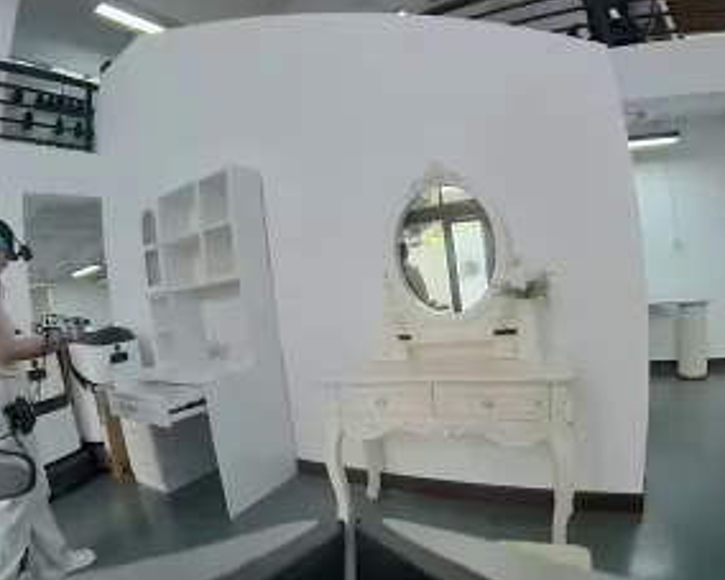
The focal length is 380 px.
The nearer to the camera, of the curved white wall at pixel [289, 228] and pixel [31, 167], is the curved white wall at pixel [289, 228].
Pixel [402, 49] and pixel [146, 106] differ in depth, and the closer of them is pixel [402, 49].
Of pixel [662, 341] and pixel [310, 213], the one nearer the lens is pixel [310, 213].
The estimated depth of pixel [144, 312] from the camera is 254 cm.
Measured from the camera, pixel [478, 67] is 148 cm away.
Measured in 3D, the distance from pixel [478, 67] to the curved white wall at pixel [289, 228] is 115 cm.
